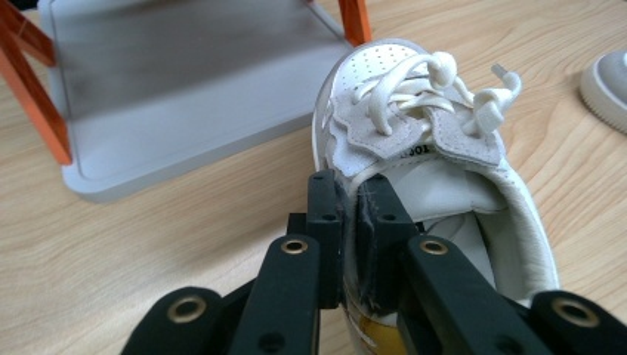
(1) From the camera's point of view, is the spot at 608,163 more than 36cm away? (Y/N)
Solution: N.
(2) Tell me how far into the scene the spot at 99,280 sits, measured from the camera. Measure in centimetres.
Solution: About 18cm.
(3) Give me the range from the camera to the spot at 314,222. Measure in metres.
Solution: About 0.08m.
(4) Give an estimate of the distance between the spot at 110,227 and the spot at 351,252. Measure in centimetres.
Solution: About 17cm.
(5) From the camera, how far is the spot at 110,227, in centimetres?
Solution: About 19cm.
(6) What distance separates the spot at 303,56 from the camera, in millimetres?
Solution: About 272mm.
